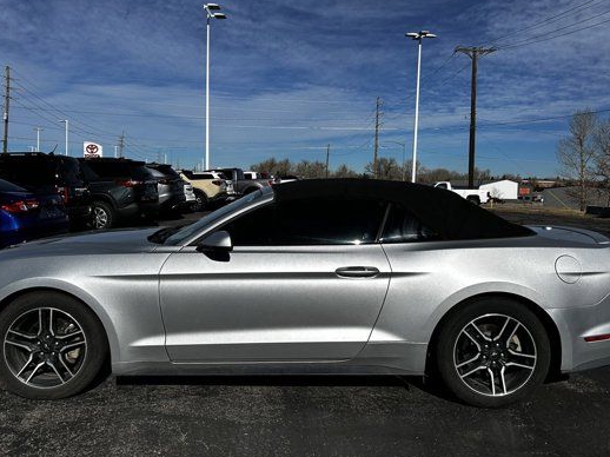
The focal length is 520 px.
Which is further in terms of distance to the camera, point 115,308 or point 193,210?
point 193,210

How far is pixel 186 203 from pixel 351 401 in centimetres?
1256

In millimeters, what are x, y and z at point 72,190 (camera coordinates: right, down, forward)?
(-5050, -829, 11068)

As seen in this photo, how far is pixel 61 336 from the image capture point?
10.9 feet

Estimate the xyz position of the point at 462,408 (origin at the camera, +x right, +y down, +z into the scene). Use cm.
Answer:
(102, 117, 344)

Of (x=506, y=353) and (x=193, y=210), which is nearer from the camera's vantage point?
(x=506, y=353)

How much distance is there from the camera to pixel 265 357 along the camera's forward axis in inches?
130

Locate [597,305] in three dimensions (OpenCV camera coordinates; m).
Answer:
(1.89, 0.50, 3.42)

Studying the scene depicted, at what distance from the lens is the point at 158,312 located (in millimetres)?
3249

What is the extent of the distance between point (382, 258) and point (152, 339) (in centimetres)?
154

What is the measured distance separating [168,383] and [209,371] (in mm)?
595

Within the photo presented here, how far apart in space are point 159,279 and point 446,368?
1.92 m

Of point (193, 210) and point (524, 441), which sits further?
point (193, 210)

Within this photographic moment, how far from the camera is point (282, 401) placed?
11.4ft

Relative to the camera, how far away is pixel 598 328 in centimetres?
342

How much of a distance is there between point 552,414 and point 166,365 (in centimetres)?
249

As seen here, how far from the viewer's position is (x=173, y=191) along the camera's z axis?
46.5 feet

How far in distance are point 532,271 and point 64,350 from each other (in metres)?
3.06

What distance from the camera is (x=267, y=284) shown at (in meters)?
3.27

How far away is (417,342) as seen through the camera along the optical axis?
3335mm

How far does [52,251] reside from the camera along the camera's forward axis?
3.43 meters
